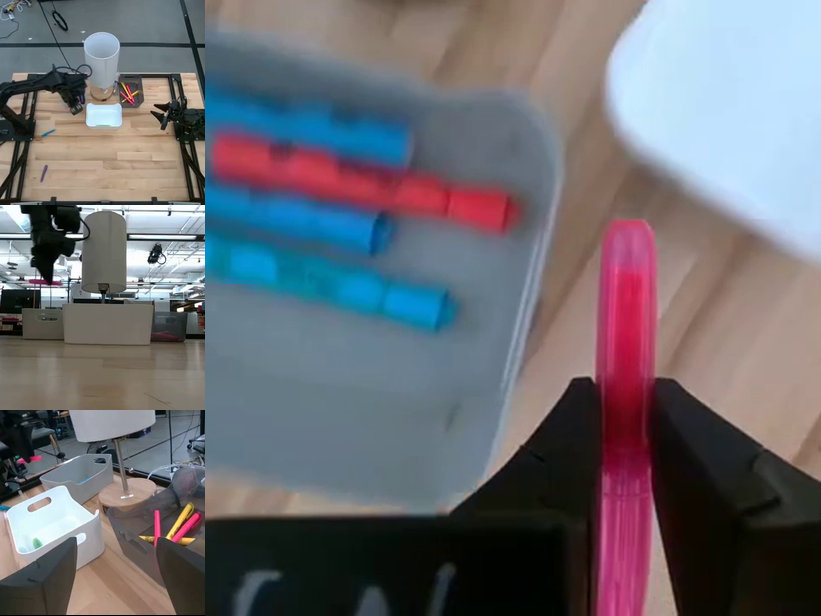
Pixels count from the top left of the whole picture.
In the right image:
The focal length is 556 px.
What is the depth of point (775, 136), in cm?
24.1
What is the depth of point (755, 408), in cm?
26.7
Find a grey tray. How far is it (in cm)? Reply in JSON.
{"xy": [282, 394], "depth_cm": 23.6}
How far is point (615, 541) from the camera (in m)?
0.104
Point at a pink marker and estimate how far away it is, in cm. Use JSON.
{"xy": [623, 394], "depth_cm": 10.0}
